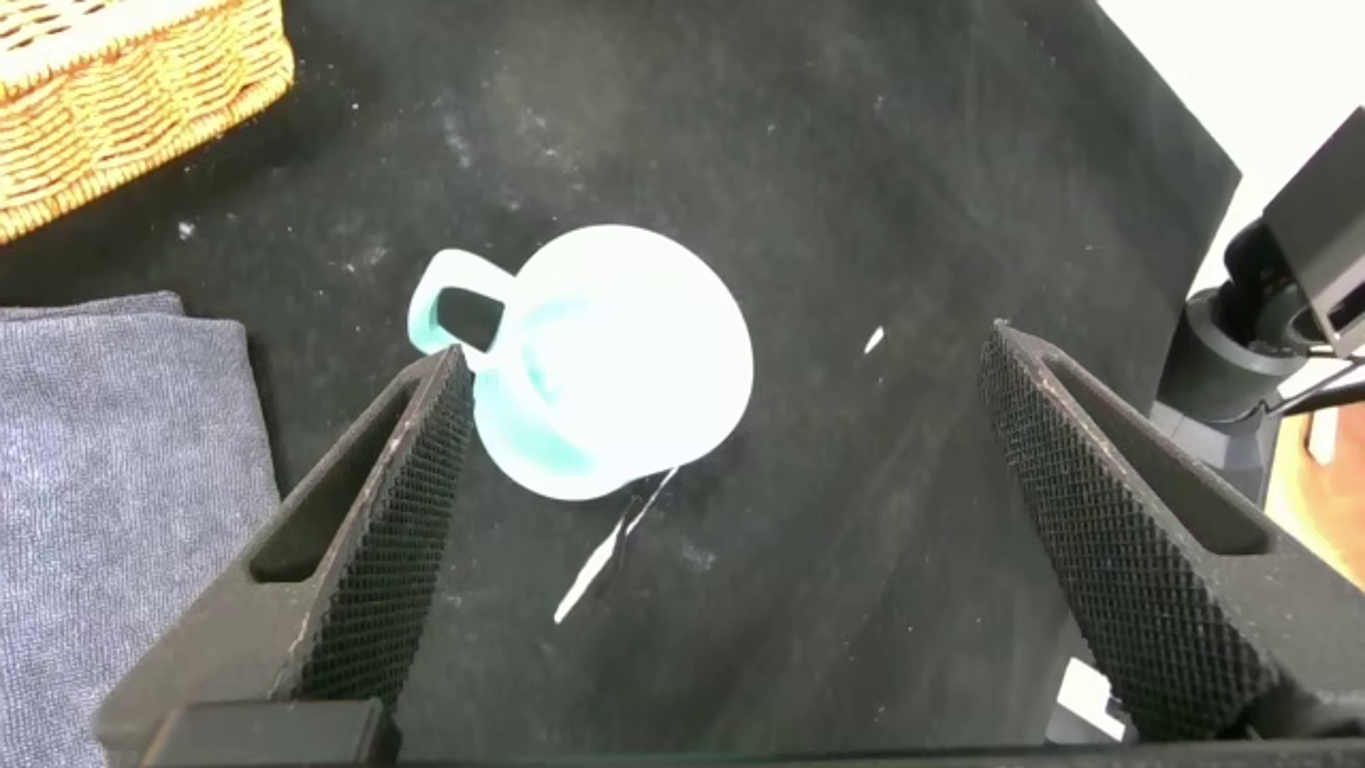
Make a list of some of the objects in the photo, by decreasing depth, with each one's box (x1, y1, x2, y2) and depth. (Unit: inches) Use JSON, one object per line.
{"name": "wicker basket", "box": [0, 0, 294, 243], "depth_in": 8.5}
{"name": "gray cloth", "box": [0, 294, 277, 768], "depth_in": 8.2}
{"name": "white mug", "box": [407, 226, 753, 499], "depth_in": 8.1}

